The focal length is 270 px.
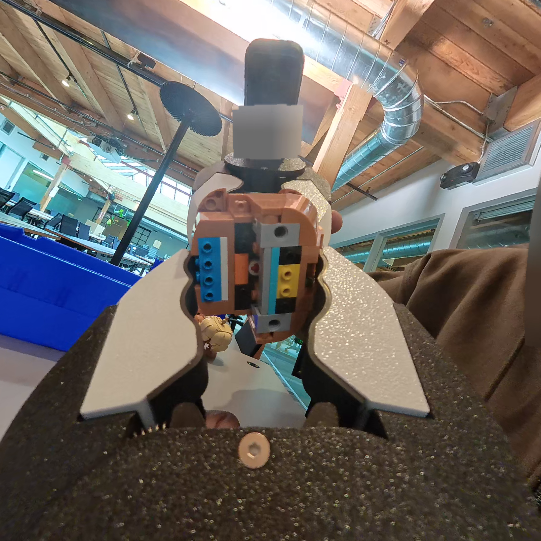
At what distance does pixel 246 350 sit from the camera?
1.14 m

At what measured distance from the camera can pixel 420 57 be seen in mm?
2269

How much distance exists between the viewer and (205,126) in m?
1.70

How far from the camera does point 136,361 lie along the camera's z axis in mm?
69

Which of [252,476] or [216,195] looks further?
[216,195]

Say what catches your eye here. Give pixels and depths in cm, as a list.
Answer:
- yellow brick (288,280): 12.1 cm
- blue studded strip (208,274): 11.9 cm

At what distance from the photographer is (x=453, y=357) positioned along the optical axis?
30.5 centimetres

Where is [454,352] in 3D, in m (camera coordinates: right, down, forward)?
(0.202, 0.091, 0.307)

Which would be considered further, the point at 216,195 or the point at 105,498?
the point at 216,195

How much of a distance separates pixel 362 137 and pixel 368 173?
0.80 m

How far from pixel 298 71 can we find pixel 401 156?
3748 millimetres

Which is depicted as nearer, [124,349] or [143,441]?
[143,441]

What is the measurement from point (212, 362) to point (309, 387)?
19.90 inches

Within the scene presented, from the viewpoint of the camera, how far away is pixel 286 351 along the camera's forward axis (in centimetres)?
488.8

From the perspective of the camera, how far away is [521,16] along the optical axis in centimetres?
186.1

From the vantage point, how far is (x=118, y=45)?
11.299ft

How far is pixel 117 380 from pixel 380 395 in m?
0.06

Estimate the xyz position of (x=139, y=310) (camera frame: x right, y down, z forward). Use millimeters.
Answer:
(-43, 13, 85)
